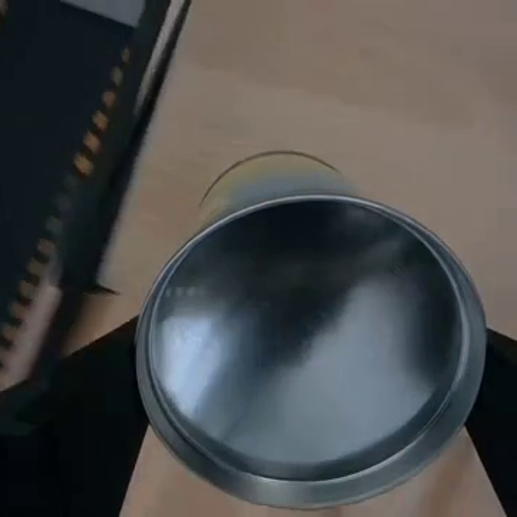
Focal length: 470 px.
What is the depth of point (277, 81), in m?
0.21
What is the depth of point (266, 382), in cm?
9.5
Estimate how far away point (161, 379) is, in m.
0.09
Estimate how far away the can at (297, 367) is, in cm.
9.1
